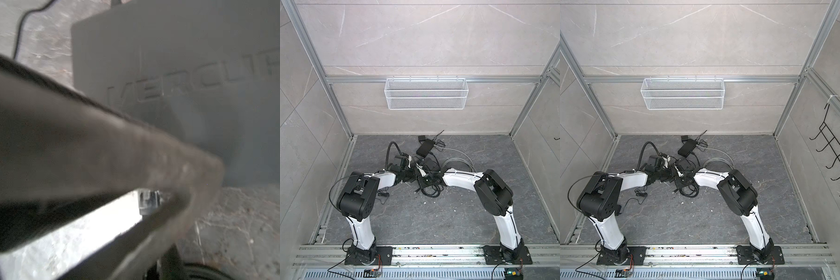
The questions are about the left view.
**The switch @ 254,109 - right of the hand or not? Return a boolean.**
True

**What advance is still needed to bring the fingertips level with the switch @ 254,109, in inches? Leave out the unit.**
0.5

